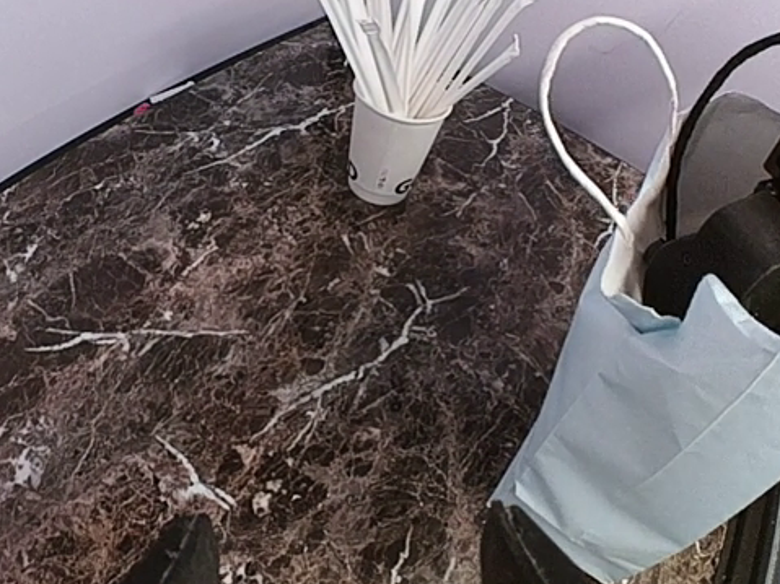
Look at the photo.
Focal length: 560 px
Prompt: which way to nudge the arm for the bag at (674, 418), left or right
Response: right

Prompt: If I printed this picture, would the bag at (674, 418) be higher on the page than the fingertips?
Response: yes

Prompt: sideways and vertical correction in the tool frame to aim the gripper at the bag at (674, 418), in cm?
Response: 13.5 to the right, then 5.8 down

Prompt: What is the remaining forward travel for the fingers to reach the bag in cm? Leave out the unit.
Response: 8.6

